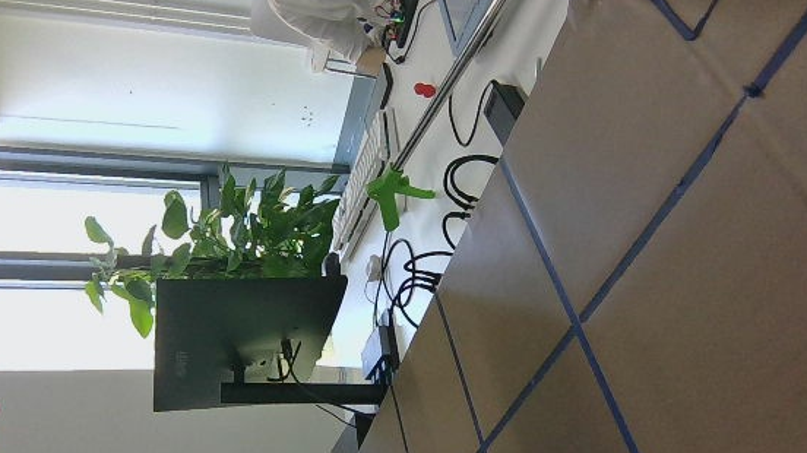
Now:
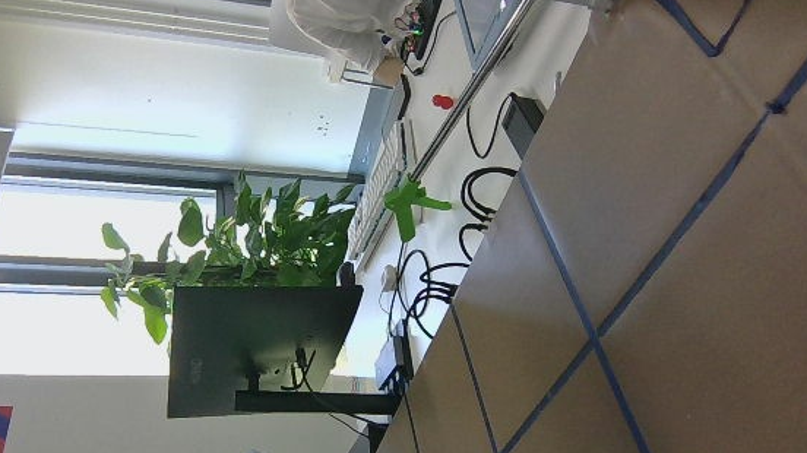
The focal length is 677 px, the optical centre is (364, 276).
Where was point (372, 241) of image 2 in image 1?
[356, 231]
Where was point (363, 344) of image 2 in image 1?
[349, 334]
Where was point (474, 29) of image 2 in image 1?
[454, 17]
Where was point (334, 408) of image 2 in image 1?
[321, 399]
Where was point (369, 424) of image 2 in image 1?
[356, 414]
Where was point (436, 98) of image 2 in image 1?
[418, 86]
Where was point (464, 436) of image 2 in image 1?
[449, 424]
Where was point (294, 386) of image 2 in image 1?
[280, 377]
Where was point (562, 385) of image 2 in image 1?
[545, 371]
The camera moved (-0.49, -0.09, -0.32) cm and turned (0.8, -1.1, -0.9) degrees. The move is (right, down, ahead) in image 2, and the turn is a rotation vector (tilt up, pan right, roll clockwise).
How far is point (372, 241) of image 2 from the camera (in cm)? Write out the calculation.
Match in image 1: (356, 231)
Lens distortion: small
With the camera's turn undone = (356, 231) rotated by (-0.8, 1.1, 0.9) degrees = (370, 240)
Parallax in x = 370 - 372 = -2 px, too small to triangulate
Estimated depth ≈ 157.1 cm
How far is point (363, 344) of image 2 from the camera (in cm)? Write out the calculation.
Match in image 1: (349, 334)
Lens distortion: small
With the camera's turn undone = (349, 334) rotated by (-0.8, 1.1, 0.9) degrees = (361, 343)
Parallax in x = 361 - 363 = -2 px, too small to triangulate
Estimated depth ≈ 160.6 cm
